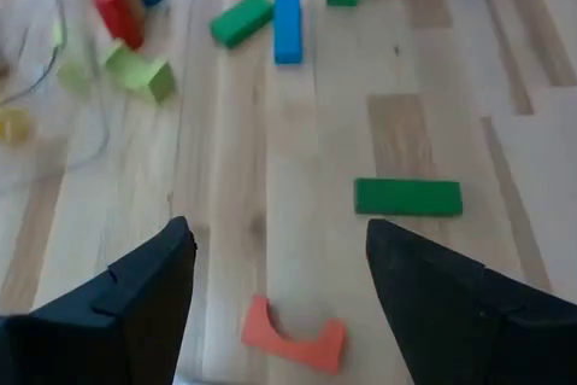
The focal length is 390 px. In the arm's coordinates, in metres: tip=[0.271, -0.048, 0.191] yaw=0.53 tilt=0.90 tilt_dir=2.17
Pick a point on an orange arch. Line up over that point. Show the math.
Orange arch: pixel (298, 350)
Where the gripper would land: (285, 332)
Offset right in the image: about 0.006 m
Offset up in the image: about -0.011 m
Image right, in the arm's axes = (cos(yaw), sin(yaw)) = (cos(0.53), sin(0.53)) = (0.863, 0.506)
Image up, in the arm's axes = (-sin(yaw), cos(yaw)) = (-0.506, 0.863)
Move = offset right * image right + offset up * image up = 0.006 * (0.863, 0.506) + (-0.011) * (-0.506, 0.863) = (0.011, -0.006) m
New position = tip + move = (0.271, -0.048) + (0.011, -0.006) = (0.282, -0.054) m
Distance to move = sqrt(0.011^2 + (-0.006)^2) = 0.013 m
Lined up before moving (within 0.02 m)? 0.013 < 0.02, so yes
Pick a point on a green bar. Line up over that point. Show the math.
Green bar: pixel (408, 197)
Where the gripper would land: (285, 332)
Offset right in the image: about 0.094 m
Offset up in the image: about 0.092 m
Image right, in the arm's axes = (cos(yaw), sin(yaw)) = (cos(0.53), sin(0.53)) = (0.863, 0.506)
Image up, in the arm's axes = (-sin(yaw), cos(yaw)) = (-0.506, 0.863)
Move = offset right * image right + offset up * image up = 0.094 * (0.863, 0.506) + 0.092 * (-0.506, 0.863) = (0.035, 0.127) m
New position = tip + move = (0.271, -0.048) + (0.035, 0.127) = (0.306, 0.079) m
Distance to move = sqrt(0.035^2 + 0.127^2) = 0.132 m
Lined up before moving (within 0.02 m)? 0.132 >= 0.02, so no
